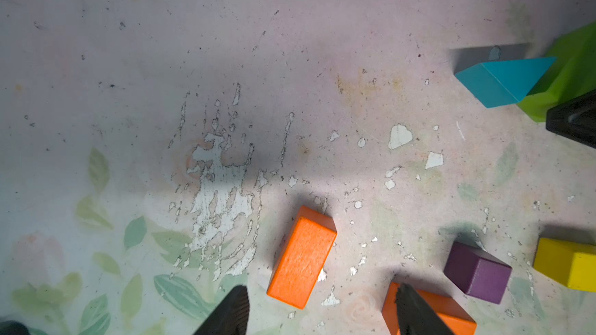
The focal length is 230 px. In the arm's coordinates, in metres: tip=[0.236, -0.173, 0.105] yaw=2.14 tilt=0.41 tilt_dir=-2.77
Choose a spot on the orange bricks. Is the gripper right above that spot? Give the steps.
Orange bricks: at (302, 257)
Where the gripper would land: (316, 222)
Offset right in the picture ≈ -0.010 m
Offset up in the picture ≈ -0.022 m
Picture right, in the arm's axes = (cos(yaw), sin(yaw)) = (cos(2.14), sin(2.14)) = (-0.539, 0.842)
Picture up, in the arm's axes = (-sin(yaw), cos(yaw)) = (-0.842, -0.539)
Move = offset right * picture right + offset up * picture up = -0.010 * (-0.539, 0.842) + (-0.022) * (-0.842, -0.539) = (0.024, 0.003) m
New position = tip + move = (0.236, -0.173) + (0.024, 0.003) = (0.260, -0.170) m
Distance to move = sqrt(0.024^2 + 0.003^2) = 0.024 m
Lined up (within 0.02 m)? 0.024 >= 0.02, so no
